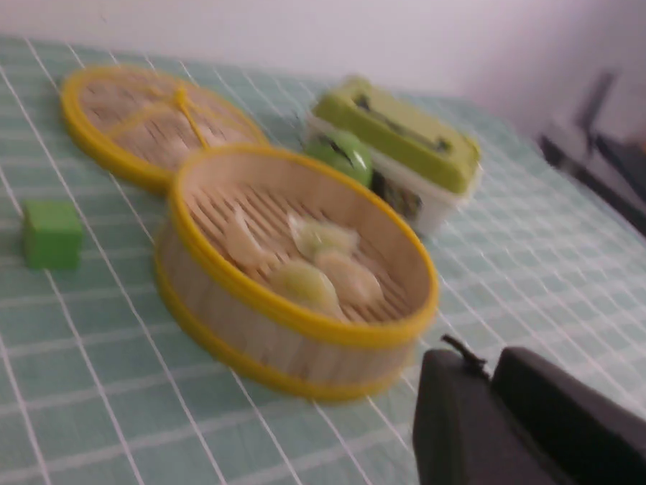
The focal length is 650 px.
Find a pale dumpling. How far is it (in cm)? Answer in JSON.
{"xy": [356, 284], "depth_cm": 50.9}
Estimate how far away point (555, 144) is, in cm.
117.4
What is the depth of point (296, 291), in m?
0.481
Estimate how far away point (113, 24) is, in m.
0.793
